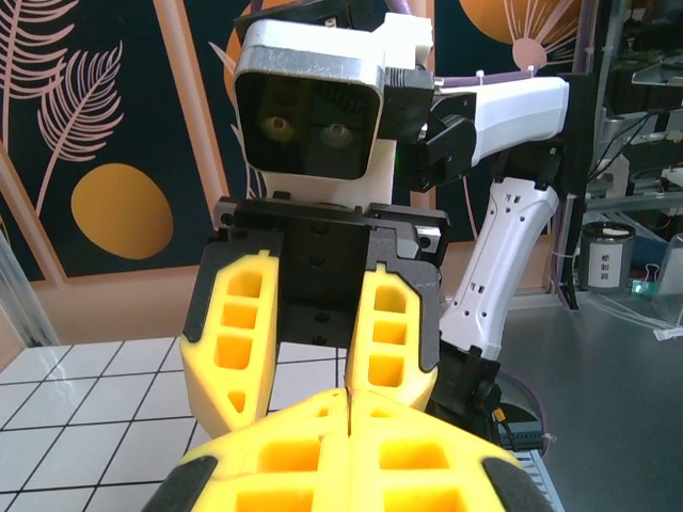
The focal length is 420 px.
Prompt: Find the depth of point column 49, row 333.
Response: Around 33.5 inches.

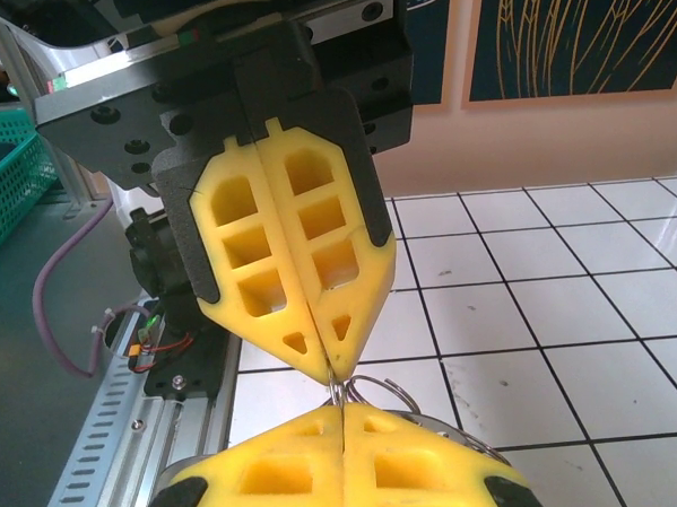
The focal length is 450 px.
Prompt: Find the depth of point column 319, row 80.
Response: Around 4.4 inches.

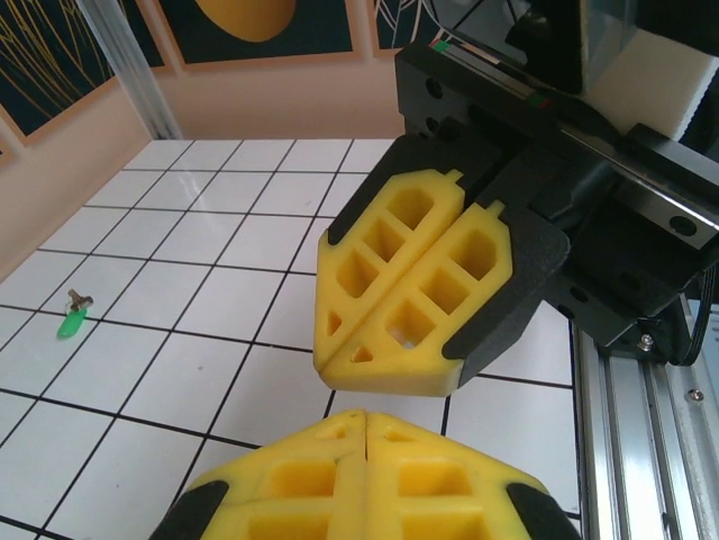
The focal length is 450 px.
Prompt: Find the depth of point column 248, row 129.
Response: Around 32.5 inches.

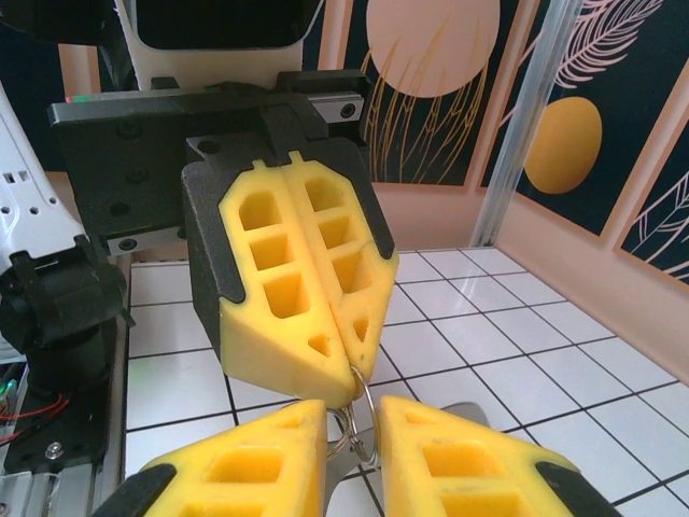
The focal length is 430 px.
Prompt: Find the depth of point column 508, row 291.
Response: Around 29.5 inches.

